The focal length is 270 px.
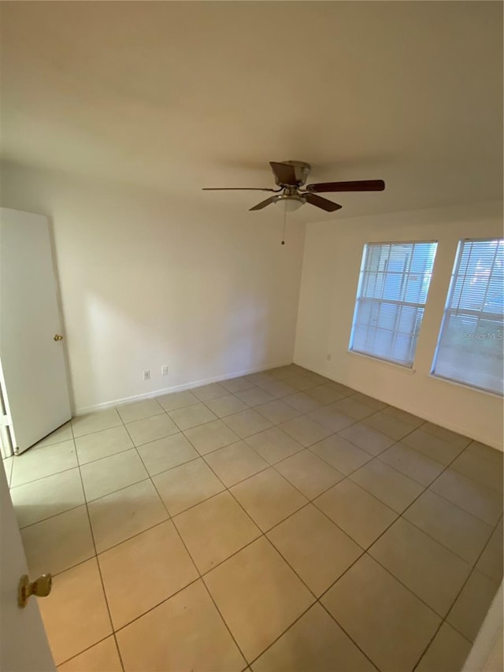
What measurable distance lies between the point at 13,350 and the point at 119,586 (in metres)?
1.92

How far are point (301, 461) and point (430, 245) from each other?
2.75m

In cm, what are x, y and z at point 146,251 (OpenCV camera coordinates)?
(-119, -95, 306)

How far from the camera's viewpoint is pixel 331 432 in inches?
115

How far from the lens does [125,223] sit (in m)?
2.88

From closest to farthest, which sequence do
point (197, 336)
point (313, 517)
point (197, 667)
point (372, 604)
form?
point (197, 667) → point (372, 604) → point (313, 517) → point (197, 336)

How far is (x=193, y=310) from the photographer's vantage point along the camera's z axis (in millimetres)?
3555

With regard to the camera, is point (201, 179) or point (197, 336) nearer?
point (201, 179)

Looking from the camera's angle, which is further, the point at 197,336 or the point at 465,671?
the point at 197,336

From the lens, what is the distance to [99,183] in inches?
105

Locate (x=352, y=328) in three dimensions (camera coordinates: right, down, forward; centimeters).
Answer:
(146, -10, 394)

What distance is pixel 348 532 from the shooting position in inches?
71.4

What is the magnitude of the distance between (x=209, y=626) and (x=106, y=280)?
9.44 feet

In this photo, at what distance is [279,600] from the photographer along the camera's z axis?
4.66ft

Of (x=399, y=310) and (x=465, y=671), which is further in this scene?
(x=399, y=310)

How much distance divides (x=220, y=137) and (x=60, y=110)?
850mm

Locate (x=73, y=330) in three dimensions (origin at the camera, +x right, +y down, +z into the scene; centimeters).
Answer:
(-185, -6, 281)

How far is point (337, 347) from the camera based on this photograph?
4.14 metres

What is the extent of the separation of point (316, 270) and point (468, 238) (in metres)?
1.95

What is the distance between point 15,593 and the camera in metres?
0.63

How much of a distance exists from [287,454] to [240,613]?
49.3 inches

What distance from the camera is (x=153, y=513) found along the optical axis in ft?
6.16

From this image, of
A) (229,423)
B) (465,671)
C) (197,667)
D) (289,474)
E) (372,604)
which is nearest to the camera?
(465,671)
